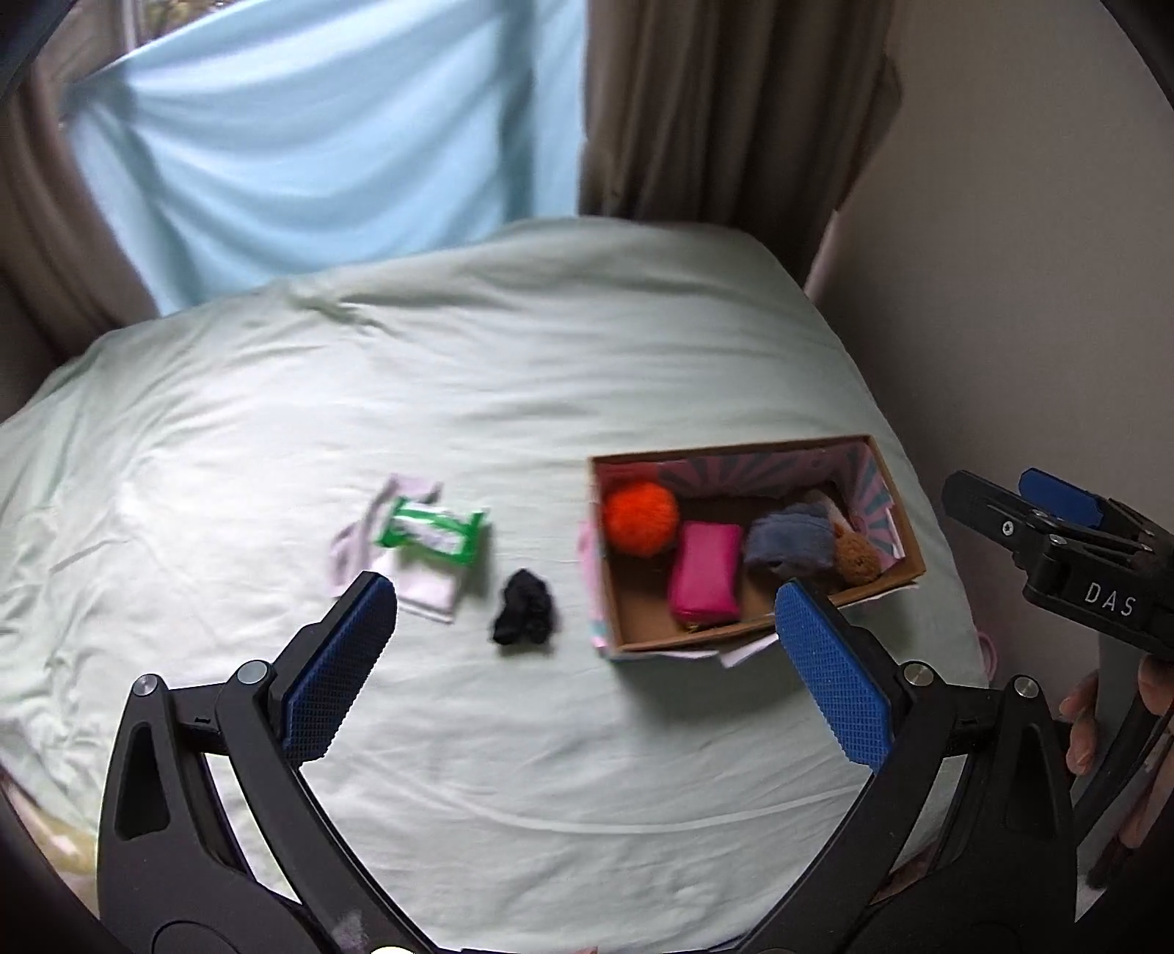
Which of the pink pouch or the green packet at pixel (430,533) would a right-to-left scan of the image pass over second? The green packet
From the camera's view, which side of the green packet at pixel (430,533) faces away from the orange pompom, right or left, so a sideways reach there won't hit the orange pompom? Left
